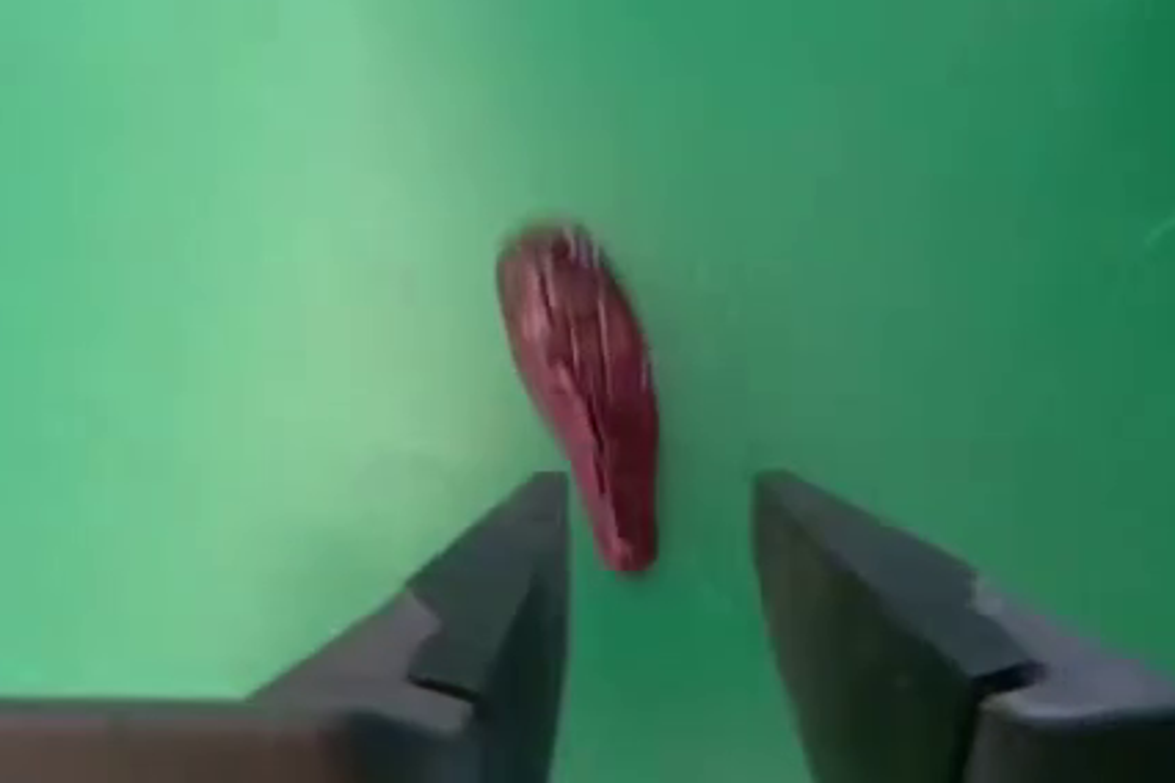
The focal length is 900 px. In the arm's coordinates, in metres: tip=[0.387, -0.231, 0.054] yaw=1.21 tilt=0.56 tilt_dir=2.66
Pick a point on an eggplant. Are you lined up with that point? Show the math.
Eggplant: at (583, 390)
Spot straight below the gripper: (618, 537)
Offset right in the image ≈ -0.006 m
Offset up in the image ≈ 0.024 m
Image right, in the arm's axes = (cos(yaw), sin(yaw)) = (cos(1.21), sin(1.21)) = (0.353, 0.936)
Image up, in the arm's axes = (-sin(yaw), cos(yaw)) = (-0.936, 0.353)
Move = offset right × image right + offset up × image up = -0.006 × (0.353, 0.936) + 0.024 × (-0.936, 0.353) = (-0.025, 0.003) m
New position = tip + move = (0.387, -0.231) + (-0.025, 0.003) = (0.362, -0.228) m
Length of the move = √((-0.025)² + 0.003²) = 0.025 m
Lined up (within 0.02 m)? 0.025 ≥ 0.02, so no
